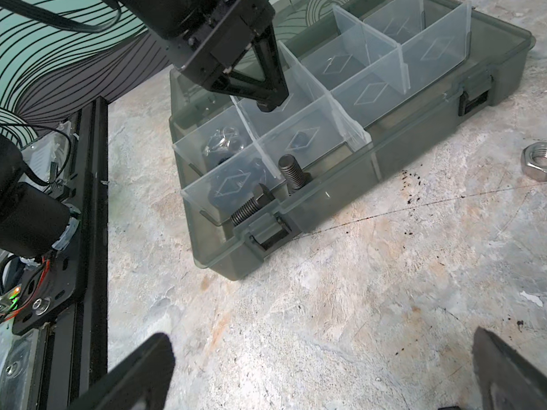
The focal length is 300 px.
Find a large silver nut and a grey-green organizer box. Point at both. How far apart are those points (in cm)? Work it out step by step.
Large silver nut: pixel (544, 156), depth ~ 21.9 cm
Grey-green organizer box: pixel (482, 80), depth ~ 23.1 cm
Gap in the image plane ~ 6.8 cm
Depth gap = 23.1 - 21.9 = 1.2 cm
Total distance = sqrt(gap in the image plane**2 + depth gap**2) = sqrt(6.8**2 + 1.2**2) = 6.9 cm
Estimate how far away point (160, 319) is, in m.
0.255
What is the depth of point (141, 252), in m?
0.306
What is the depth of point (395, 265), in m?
0.216
